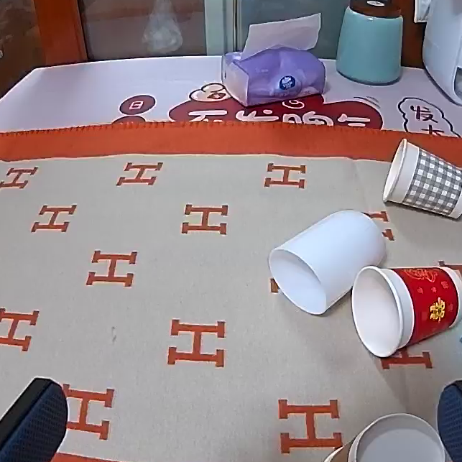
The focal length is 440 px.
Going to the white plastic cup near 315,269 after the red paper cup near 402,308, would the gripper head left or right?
left
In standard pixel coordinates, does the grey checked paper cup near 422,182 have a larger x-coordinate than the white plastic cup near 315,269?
yes
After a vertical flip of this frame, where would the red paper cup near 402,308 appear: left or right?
right
